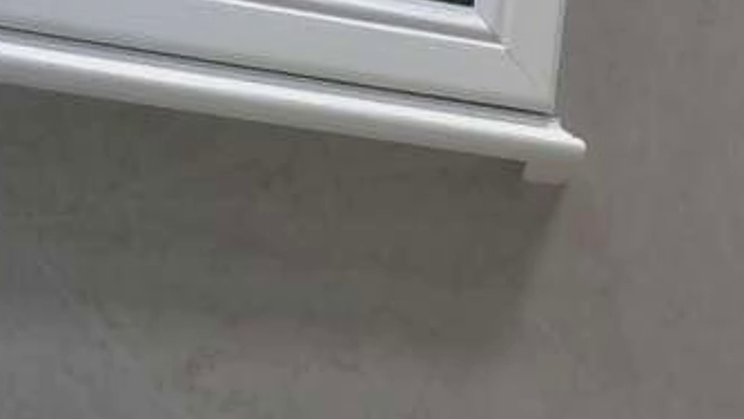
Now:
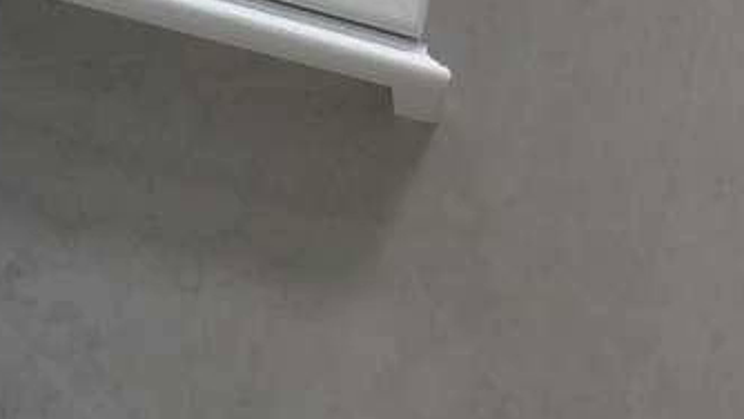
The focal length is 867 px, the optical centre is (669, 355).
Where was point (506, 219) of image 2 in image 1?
[637, 271]
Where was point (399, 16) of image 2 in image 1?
[531, 94]
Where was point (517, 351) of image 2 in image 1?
[657, 399]
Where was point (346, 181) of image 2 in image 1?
[483, 250]
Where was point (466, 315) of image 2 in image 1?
[606, 369]
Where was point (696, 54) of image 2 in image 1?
out of view
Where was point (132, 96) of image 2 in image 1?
[283, 191]
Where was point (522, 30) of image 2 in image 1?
[638, 84]
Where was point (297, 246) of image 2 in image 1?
[442, 317]
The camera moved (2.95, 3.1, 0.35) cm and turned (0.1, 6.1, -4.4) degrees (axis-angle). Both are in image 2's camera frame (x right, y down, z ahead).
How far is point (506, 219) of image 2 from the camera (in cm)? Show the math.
Match in image 1: (637, 271)
Lens distortion: small
Without the rotation = (637, 271) rotated by (-0.1, -6.1, 4.4) degrees = (551, 266)
Parallax in y = 266 - 219 = 47 px
Pixels from centre = 266 - 355 = -89 px
Depth = (focal length * move down - pixels from centre * move ahead) / parallax = (867 * 3.1 - (-89) * 0.35) / 47 = (2687.7 - (-31.15)) / 47 = 2718.85 / 47 = 57.8 cm
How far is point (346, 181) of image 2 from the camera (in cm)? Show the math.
Match in image 1: (483, 250)
Lens distortion: small
Without the rotation = (483, 250) rotated by (-0.1, -6.1, 4.4) degrees = (393, 231)
Parallax in y = 231 - 181 = 50 px
Pixels from centre = 231 - 355 = -124 px
Depth = (focal length * move down - pixels from centre * move ahead) / parallax = (867 * 3.1 - (-124) * 0.35) / 50 = (2687.7 - (-43.4)) / 50 = 2731.1 / 50 = 54.6 cm
